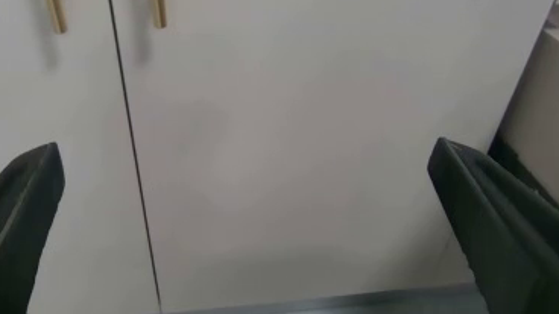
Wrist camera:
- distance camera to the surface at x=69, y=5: 0.364 metres
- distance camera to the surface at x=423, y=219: 0.649 metres
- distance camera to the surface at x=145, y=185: 0.502 metres
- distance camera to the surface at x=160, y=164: 0.490 metres
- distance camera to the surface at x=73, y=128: 0.436 metres
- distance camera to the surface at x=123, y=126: 0.449 metres
